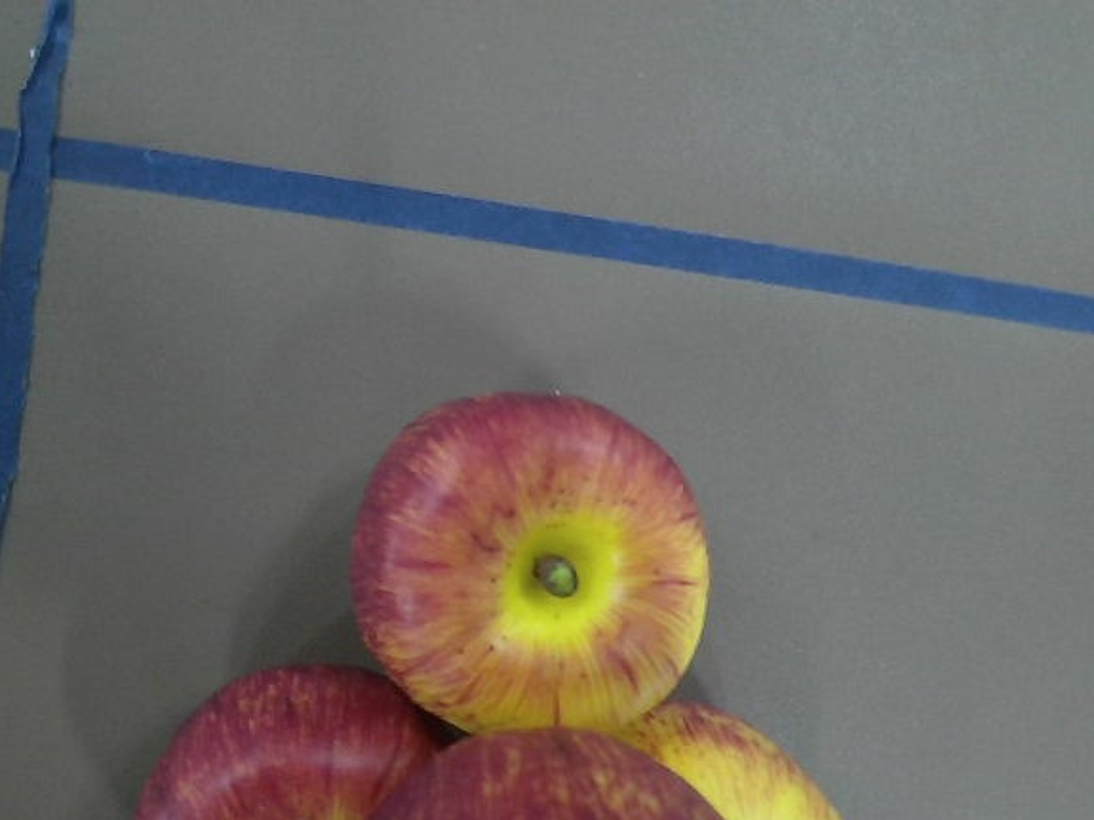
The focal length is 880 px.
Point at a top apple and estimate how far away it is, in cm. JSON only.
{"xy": [529, 560], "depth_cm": 15.9}
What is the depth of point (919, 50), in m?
0.222
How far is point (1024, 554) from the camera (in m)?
0.229
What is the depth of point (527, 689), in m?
0.158
